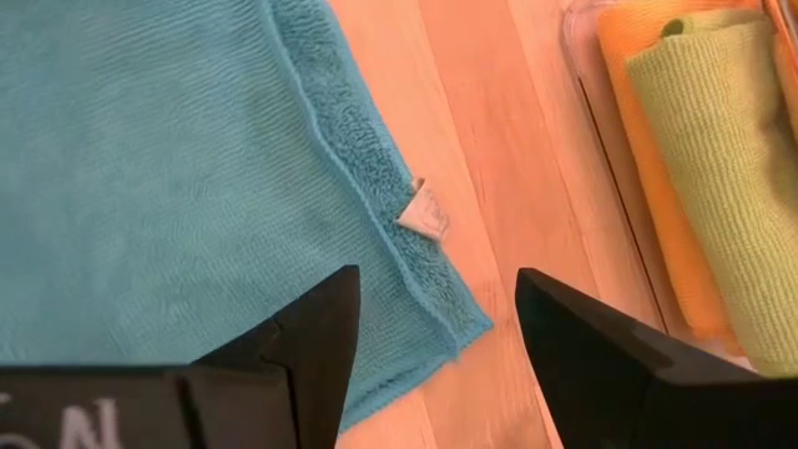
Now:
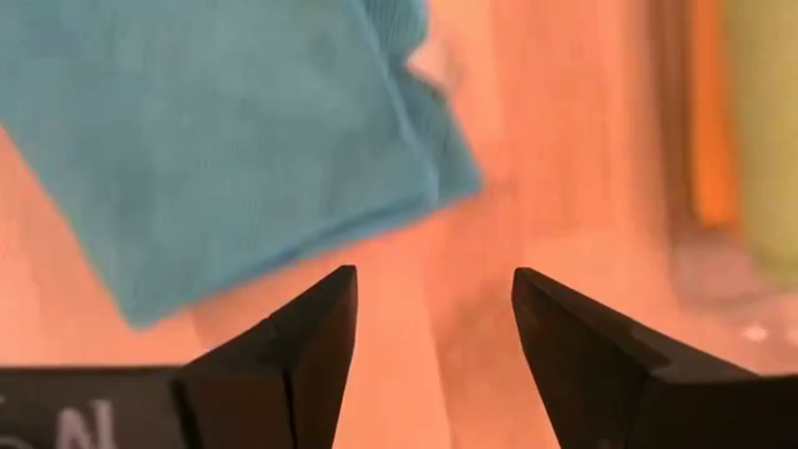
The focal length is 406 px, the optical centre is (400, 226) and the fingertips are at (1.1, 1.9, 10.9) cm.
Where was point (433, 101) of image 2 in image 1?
[429, 251]
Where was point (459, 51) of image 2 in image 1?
[445, 207]
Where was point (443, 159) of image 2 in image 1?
[448, 304]
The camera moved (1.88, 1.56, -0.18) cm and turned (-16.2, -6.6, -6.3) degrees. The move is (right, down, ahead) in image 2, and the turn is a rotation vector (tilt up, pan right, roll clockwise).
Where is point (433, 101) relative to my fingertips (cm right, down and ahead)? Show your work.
In image 1: (429, 251)
Lens distortion: small
Without the rotation = (429, 251) rotated by (16.2, 6.6, 6.3) degrees = (481, 140)
Parallax in x = 481 - 433 = 48 px
Pixels from centre = 481 - 400 = 81 px
Depth = (focal length * move right - pixels from centre * move ahead) / parallax = (406 * 1.88 - 81 * (-0.18)) / 48 = (763.28 - (-14.58)) / 48 = 777.86 / 48 = 16.2 cm
Right of the camera = (x - centre x) * depth / focal length = (433 - 400) * 16.2 / 406 = 1.3 cm
Down from the camera = (y - centre y) * depth / focal length = (101 - 226) * 16.2 / 406 = -5.0 cm
From the fingertips = (right, down, depth) - fingertips = (1.3, -5.0, 16.2) - (1.1, 1.9, 10.9) = (0.2, -6.9, 5.3) cm
Is that point where the fingertips would close? no
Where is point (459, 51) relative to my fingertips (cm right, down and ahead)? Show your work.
In image 1: (445, 207)
Lens distortion: small
Without the rotation = (445, 207) rotated by (16.2, 6.6, 6.3) degrees = (506, 94)
Parallax in x = 506 - 459 = 47 px
Pixels from centre = 506 - 400 = 106 px
Depth = (focal length * move right - pixels from centre * move ahead) / parallax = (406 * 1.88 - 106 * (-0.18)) / 47 = (763.28 - (-19.08)) / 47 = 782.36 / 47 = 16.6 cm
Right of the camera = (x - centre x) * depth / focal length = (459 - 400) * 16.6 / 406 = 2.4 cm
Down from the camera = (y - centre y) * depth / focal length = (51 - 226) * 16.6 / 406 = -7.2 cm
From the fingertips = (right, down, depth) - fingertips = (2.4, -7.2, 16.6) - (1.1, 1.9, 10.9) = (1.3, -9.1, 5.7) cm
Is that point where the fingertips would close? no
